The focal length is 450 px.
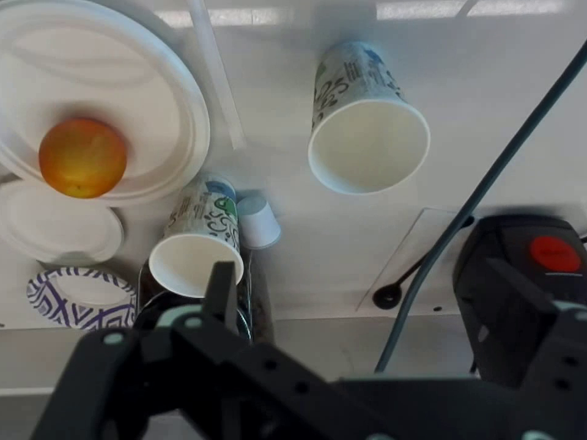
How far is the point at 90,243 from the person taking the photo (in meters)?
0.530

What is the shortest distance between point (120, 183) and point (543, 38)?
0.414 metres

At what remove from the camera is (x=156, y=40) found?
359 mm

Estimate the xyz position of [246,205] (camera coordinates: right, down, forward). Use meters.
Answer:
(-0.053, -0.017, 0.506)

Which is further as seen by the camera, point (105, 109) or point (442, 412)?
point (105, 109)

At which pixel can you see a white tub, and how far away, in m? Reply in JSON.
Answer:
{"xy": [258, 227], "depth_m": 0.509}

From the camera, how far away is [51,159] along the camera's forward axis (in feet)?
1.215

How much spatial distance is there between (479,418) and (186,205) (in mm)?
390

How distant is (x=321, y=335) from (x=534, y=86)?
0.434m

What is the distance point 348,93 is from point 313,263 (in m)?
0.338

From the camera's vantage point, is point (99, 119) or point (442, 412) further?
point (99, 119)

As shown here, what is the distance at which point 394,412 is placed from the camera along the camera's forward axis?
8.4cm

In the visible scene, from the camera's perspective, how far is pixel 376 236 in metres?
0.577

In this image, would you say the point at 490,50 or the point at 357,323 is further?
the point at 357,323

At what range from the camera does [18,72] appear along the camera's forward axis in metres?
0.374

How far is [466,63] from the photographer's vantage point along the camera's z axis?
1.337 ft

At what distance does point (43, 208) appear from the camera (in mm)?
488

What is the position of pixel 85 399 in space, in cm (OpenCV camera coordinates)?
(-4.0, 3.5, 8.5)
